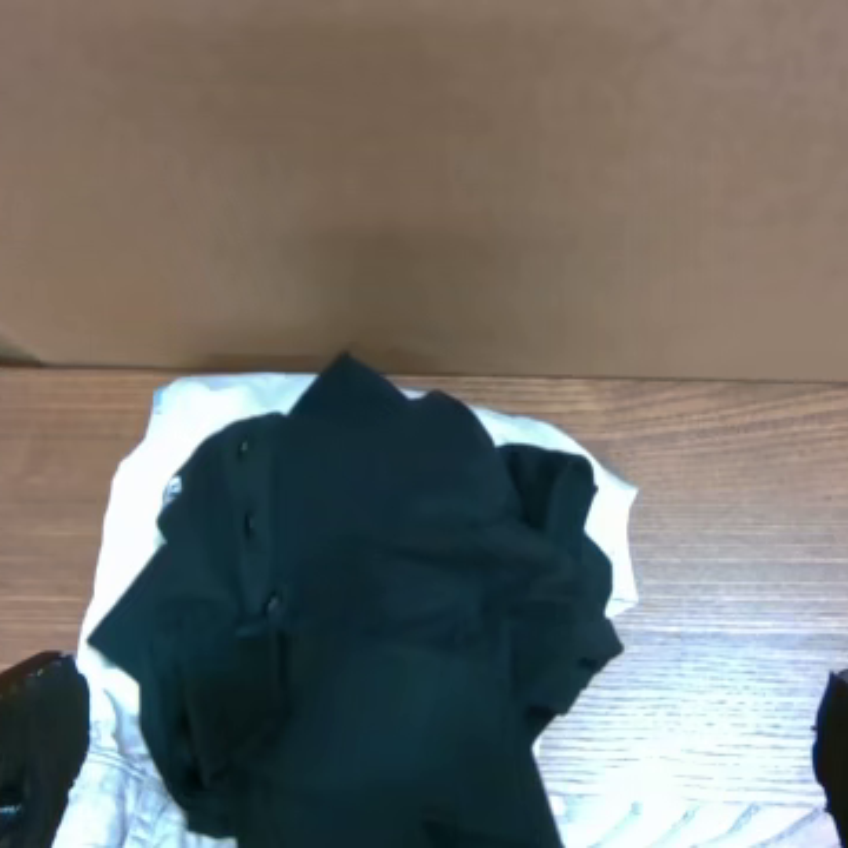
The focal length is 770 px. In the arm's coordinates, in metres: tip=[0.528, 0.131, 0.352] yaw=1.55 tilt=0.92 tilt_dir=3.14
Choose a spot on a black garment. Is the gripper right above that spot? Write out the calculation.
Black garment: at (356, 632)
Where the gripper would land: (462, 769)
Gap right in the image ~ -0.043 m
Gap up in the image ~ 0.051 m
Image right, in the arm's axes = (cos(yaw), sin(yaw)) = (cos(1.55), sin(1.55)) = (0.021, 1.000)
Image up, in the arm's axes = (-sin(yaw), cos(yaw)) = (-1.000, 0.021)
Move = gap right * image right + gap up * image up = -0.043 * (0.021, 1.000) + 0.051 * (-1.000, 0.021) = (-0.052, -0.042) m
Target = tip + move = (0.528, 0.131) + (-0.052, -0.042) = (0.476, 0.089) m
Length of the move = sqrt((-0.052)**2 + (-0.042)**2) = 0.067 m
Lined up (within 0.02 m)? 0.067 >= 0.02, so no
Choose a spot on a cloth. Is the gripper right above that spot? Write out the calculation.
Cloth: at (121, 811)
Where the gripper would land: (462, 769)
Gap right in the image ~ -0.148 m
Gap up in the image ~ -0.017 m
Image right, in the arm's axes = (cos(yaw), sin(yaw)) = (cos(1.55), sin(1.55)) = (0.021, 1.000)
Image up, in the arm's axes = (-sin(yaw), cos(yaw)) = (-1.000, 0.021)
Move = gap right * image right + gap up * image up = -0.148 * (0.021, 1.000) + (-0.017) * (-1.000, 0.021) = (0.014, -0.148) m
Target = tip + move = (0.528, 0.131) + (0.014, -0.148) = (0.542, -0.017) m
Length of the move = sqrt(0.014**2 + (-0.148)**2) = 0.149 m
Lined up (within 0.02 m)? 0.149 >= 0.02, so no
